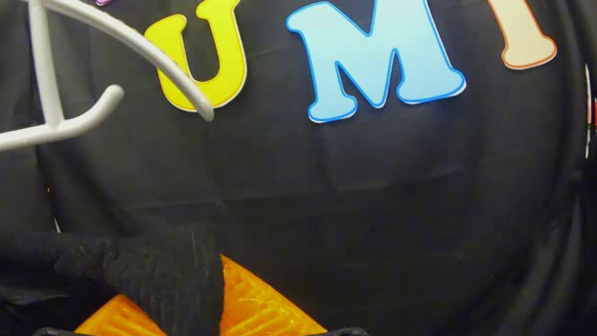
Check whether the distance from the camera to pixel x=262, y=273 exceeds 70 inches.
no

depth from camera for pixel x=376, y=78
It's about 24.2 inches away.

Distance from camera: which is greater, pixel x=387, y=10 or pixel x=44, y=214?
Pixel x=44, y=214 is the farther one.

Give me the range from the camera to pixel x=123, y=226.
Roughly 31.2 inches from the viewpoint.

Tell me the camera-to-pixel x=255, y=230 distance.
That's 28.2 inches.

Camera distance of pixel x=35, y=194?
Roughly 34.0 inches from the viewpoint.

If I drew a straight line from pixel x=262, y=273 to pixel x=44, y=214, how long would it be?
Roughly 34.8 inches in a straight line.

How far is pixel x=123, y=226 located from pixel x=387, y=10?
roughly 36.8 inches

